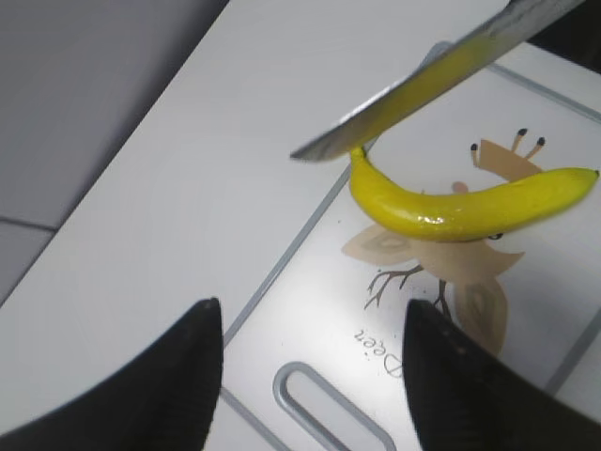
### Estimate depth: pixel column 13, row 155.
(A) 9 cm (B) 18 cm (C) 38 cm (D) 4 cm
(C)

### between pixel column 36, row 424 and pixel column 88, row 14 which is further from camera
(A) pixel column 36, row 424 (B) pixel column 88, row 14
(B)

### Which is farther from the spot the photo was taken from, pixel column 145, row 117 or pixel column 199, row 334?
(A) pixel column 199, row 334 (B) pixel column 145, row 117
(B)

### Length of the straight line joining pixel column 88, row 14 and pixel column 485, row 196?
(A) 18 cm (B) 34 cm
(B)

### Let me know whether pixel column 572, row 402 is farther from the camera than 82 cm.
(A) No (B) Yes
(A)

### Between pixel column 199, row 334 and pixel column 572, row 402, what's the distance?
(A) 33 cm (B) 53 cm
(A)

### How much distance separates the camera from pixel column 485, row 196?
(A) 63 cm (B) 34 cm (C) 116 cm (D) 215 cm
(B)

